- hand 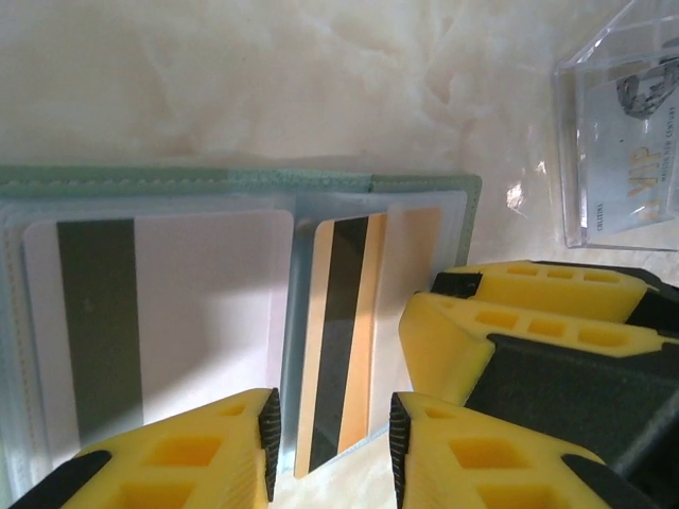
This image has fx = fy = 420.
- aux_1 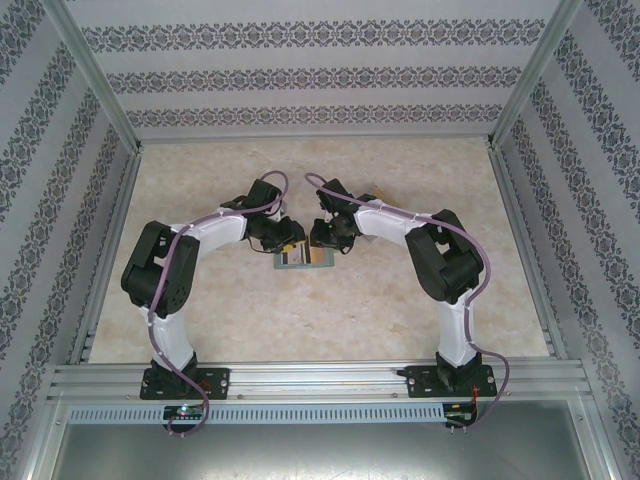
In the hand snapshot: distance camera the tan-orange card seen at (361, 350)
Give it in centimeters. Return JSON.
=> {"result_cm": 13}
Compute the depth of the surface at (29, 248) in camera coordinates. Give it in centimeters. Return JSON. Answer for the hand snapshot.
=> {"result_cm": 8}
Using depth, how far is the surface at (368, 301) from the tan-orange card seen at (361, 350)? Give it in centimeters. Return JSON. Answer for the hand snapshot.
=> {"result_cm": 2}
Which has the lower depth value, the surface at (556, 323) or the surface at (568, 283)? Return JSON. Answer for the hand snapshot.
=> {"result": "surface at (556, 323)"}
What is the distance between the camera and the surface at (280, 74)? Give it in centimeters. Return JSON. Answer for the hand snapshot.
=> {"result_cm": 10}
